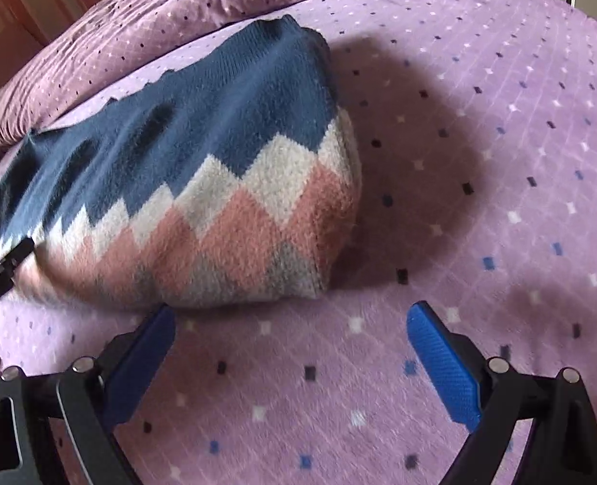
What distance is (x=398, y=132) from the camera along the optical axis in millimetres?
203

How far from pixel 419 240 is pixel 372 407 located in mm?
96

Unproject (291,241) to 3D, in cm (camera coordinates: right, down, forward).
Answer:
(-0.3, -0.1, 13.2)

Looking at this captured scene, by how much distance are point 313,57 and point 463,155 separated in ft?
0.41

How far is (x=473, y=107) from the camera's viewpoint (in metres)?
0.19

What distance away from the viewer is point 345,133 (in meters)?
0.14

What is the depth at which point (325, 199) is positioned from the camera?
130 millimetres

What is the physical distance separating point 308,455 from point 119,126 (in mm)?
345

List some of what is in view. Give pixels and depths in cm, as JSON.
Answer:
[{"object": "sweater", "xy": [192, 170], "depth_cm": 17.4}]

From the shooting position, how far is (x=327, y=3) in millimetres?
389

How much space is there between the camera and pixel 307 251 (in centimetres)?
13.1

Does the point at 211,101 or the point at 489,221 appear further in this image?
the point at 211,101

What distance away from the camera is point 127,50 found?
436 millimetres

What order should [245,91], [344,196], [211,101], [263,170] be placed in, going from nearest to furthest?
1. [344,196]
2. [263,170]
3. [245,91]
4. [211,101]

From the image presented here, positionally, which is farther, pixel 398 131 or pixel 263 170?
pixel 398 131

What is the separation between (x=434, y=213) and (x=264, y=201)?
0.333ft

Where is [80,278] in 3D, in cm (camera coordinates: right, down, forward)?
(-15.4, 3.0, 17.1)

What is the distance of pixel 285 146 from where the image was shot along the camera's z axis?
150 millimetres
